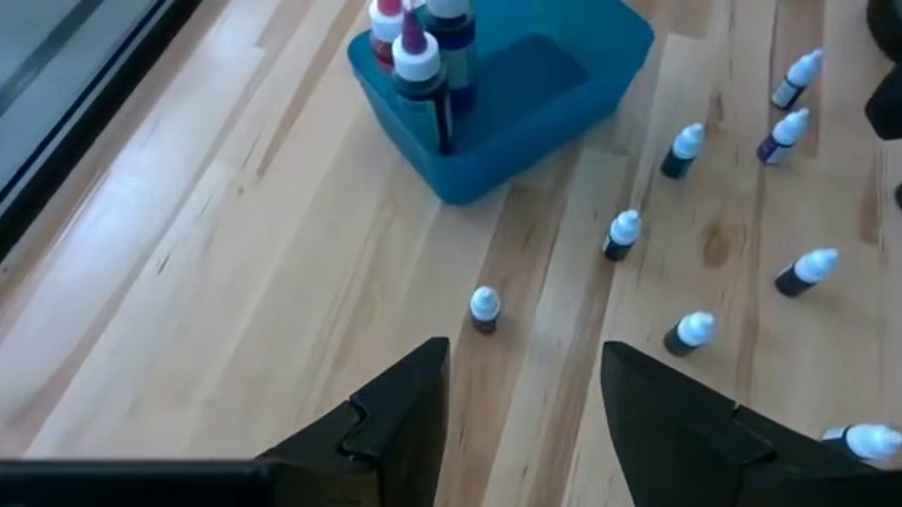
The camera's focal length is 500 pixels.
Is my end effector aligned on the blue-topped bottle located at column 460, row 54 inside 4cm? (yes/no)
no
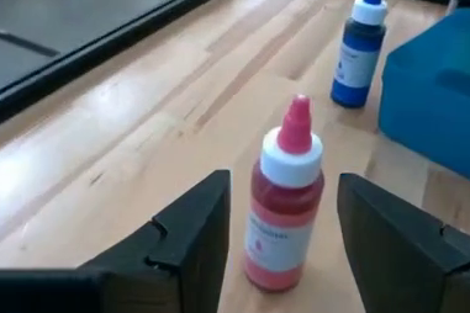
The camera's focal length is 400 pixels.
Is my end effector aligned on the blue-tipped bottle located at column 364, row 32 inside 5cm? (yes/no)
no
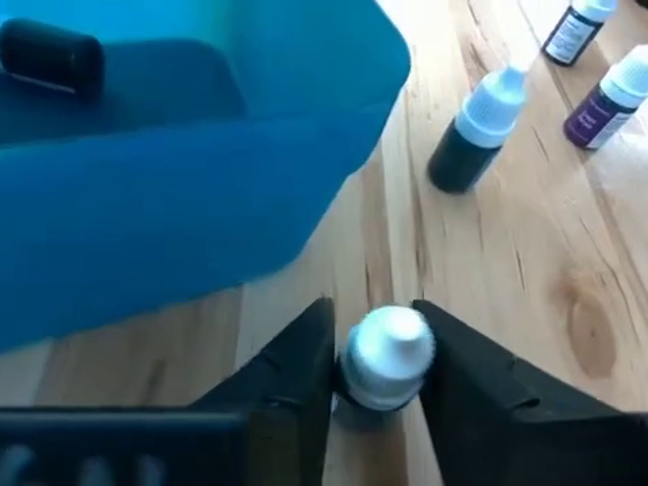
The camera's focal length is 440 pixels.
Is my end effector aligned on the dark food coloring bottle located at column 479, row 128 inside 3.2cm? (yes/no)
no
